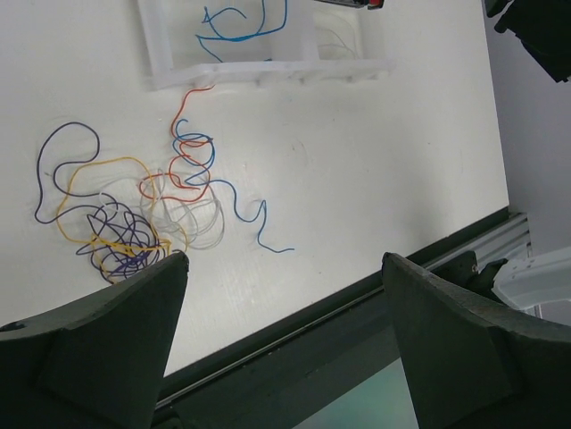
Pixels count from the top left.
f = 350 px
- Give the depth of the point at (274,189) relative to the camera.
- About 19.5 inches.
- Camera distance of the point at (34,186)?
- About 14.3 inches.
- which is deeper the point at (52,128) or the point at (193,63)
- The point at (193,63).
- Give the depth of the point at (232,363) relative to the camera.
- About 19.0 inches.
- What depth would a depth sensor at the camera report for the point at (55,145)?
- About 14.6 inches.
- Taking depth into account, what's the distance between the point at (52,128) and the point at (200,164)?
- About 6.3 inches.
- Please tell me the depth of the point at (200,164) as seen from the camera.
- About 17.0 inches.
